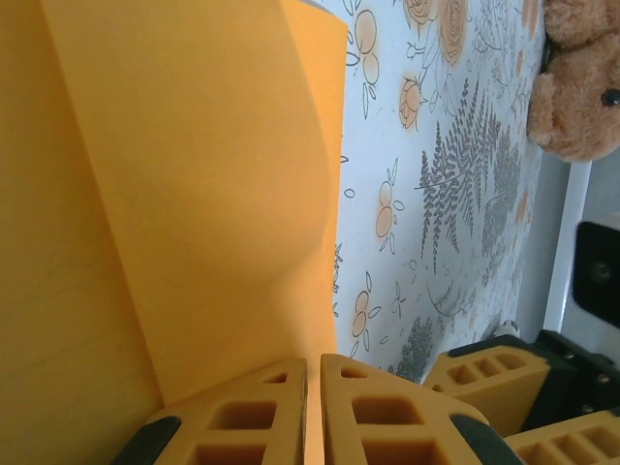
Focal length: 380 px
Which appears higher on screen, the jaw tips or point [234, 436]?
The jaw tips are higher in the camera image.

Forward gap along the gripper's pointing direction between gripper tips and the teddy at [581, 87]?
Roughly 0.318 metres.

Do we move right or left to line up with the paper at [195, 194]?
Easy: left.

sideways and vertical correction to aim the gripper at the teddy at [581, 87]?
Go 0.258 metres to the right and 0.042 metres up.

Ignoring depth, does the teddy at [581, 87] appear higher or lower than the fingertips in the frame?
The teddy at [581, 87] is higher in the frame.

